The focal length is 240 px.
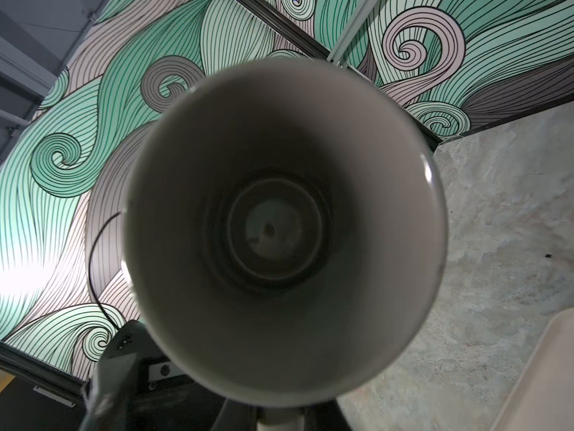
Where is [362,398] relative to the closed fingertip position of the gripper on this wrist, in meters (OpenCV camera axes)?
(0.149, 0.284, 0.389)

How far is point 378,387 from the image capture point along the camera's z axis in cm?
46.5

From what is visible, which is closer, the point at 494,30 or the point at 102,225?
the point at 494,30

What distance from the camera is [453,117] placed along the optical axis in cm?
63.4

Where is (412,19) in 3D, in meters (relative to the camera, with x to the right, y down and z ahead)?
(0.257, -0.376, 0.507)

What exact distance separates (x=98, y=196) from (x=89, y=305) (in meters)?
0.257

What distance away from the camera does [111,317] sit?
598 mm

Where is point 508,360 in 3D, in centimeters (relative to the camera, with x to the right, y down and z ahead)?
(28.3, 17.4, 32.6)

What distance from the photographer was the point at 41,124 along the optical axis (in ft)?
1.832

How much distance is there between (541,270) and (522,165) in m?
0.205

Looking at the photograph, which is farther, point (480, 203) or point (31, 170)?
point (31, 170)

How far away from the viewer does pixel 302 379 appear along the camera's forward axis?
63 mm

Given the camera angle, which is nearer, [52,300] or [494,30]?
[494,30]

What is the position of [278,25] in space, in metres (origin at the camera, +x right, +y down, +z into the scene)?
(-0.025, -0.474, 0.643)

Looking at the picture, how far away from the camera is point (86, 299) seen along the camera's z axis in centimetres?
58.8

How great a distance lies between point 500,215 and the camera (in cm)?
44.0

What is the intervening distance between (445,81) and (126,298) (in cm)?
91.9

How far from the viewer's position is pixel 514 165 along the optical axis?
0.467m

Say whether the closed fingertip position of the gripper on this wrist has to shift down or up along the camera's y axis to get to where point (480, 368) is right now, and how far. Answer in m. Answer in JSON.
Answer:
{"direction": "down", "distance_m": 0.146}

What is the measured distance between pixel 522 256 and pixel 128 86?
86.5cm

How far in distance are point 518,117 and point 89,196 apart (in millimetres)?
1009

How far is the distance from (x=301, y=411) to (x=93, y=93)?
783mm

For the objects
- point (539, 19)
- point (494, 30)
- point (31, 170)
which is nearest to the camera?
point (539, 19)

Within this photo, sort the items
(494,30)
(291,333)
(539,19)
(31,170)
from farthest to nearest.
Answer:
(31,170), (494,30), (539,19), (291,333)

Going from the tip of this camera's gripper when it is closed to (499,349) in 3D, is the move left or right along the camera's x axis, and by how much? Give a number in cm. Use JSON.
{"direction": "right", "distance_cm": 28.8}

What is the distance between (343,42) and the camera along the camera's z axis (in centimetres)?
60.9

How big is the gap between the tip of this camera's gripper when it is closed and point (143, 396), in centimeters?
11.3
